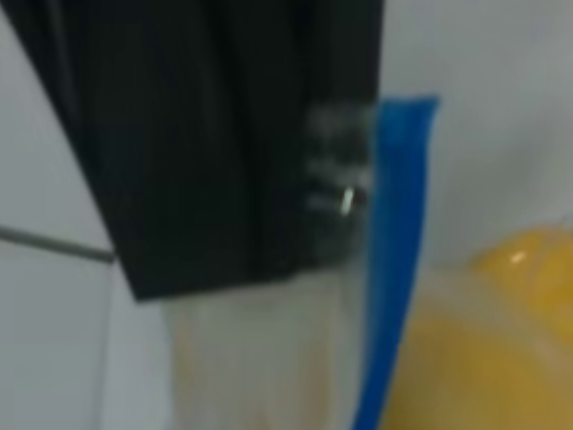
Distance from point x=27, y=295 to point x=195, y=271 (cm)? Reply in plain English.
Answer: My estimate is 41.9cm.
Find the difference in distance from the camera, point x=27, y=295 versus point x=153, y=73. Measure in cm. Reply in plain English.
Answer: 40.9cm farther.
Give me the depth of point x=67, y=315. Measure in cm. Reply in plain English.
Answer: I'd say 56.0cm.
Check: point x=195, y=9 nearer than 20cm to camera? (yes/no)
Answer: yes
i need the depth for point x=195, y=271
Measure in cm. Reply in plain English.
Answer: It's 14.5cm away.
How far does the camera sit from point x=525, y=57 (cm)? Reply in plain English.
Answer: Close to 39.2cm.
depth of point x=37, y=123
Measure in cm. Reply in plain English.
Answer: About 57.1cm.
